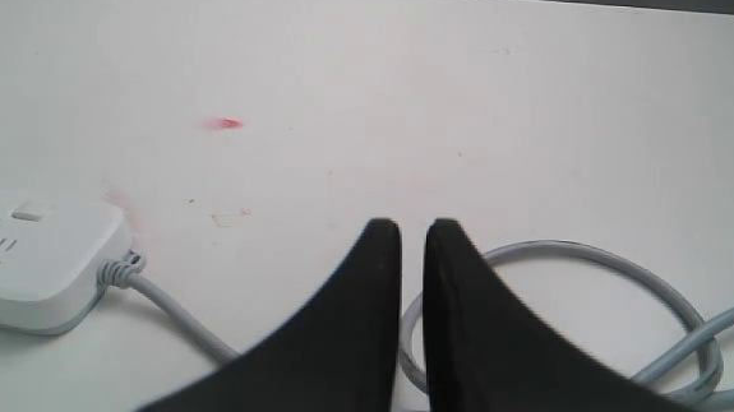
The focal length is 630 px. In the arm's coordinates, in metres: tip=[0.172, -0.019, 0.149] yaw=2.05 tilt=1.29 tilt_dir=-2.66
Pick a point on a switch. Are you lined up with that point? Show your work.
Switch: at (29, 211)
Where the gripper would land, going straight down: below the image
Offset right in the image ≈ -0.198 m
Offset up in the image ≈ 0.168 m
Image right, in the arm's axes = (cos(yaw), sin(yaw)) = (cos(2.05), sin(2.05)) = (-0.461, 0.887)
Image up, in the arm's axes = (-sin(yaw), cos(yaw)) = (-0.887, -0.461)
Move = offset right × image right + offset up × image up = -0.198 × (-0.461, 0.887) + 0.168 × (-0.887, -0.461) = (-0.058, -0.253) m
New position = tip + move = (0.172, -0.019) + (-0.058, -0.253) = (0.114, -0.272) m
Length of the move = √((-0.058)² + (-0.253)²) = 0.260 m
Lined up (within 0.02 m)? 0.260 ≥ 0.02, so no
